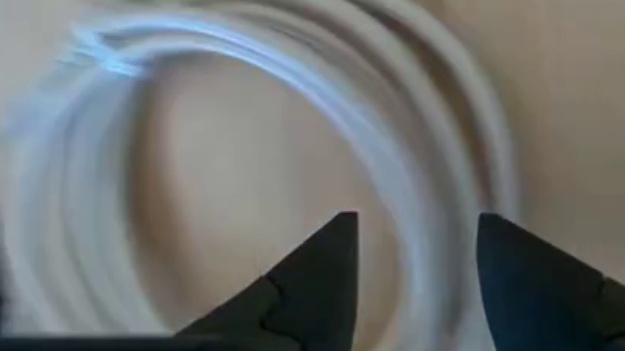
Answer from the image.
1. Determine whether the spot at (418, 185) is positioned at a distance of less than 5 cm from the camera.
Nope.
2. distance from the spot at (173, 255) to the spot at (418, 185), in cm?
9 cm.
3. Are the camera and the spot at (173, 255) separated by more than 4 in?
Yep.
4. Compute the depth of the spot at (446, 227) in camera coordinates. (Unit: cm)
12 cm.
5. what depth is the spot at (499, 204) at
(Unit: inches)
5 in.
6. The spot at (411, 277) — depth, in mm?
125 mm.
